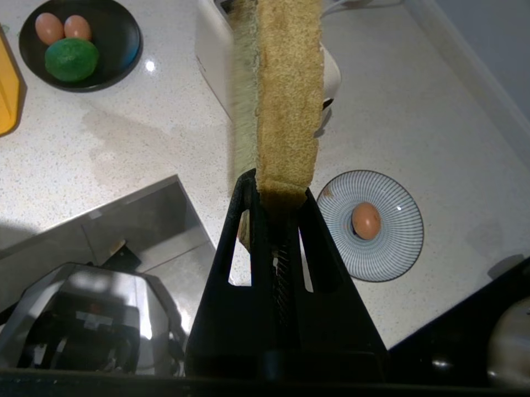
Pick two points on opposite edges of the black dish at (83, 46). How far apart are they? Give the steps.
Real size ≈ 20.6 cm
Edge pixels: (19, 46), (142, 46)
Apparent size = 142 - 19 = 123 px
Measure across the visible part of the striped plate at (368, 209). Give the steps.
Real size ≈ 18.2 cm
Edge pixels: (351, 171), (399, 275)
Apparent size = √((399 - 351)² + (275 - 171)²) = 115 px
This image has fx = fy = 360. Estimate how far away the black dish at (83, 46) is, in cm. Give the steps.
Distance = focal length · real size / apparent size = 360 · 20.6 / 123 = 60.3 cm
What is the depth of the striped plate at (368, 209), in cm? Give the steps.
Distance = focal length · real size / apparent size = 360 · 18.2 / 115 = 57.0 cm
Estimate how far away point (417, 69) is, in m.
0.700
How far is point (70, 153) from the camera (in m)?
0.574
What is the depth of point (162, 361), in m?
1.063
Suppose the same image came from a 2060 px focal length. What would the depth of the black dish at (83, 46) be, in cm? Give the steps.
Distance = focal length · real size / apparent size = 2060 · 20.6 / 123 = 345.0 cm
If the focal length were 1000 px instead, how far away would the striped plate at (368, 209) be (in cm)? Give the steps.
Distance = focal length · real size / apparent size = 1000 · 18.2 / 115 = 158.3 cm
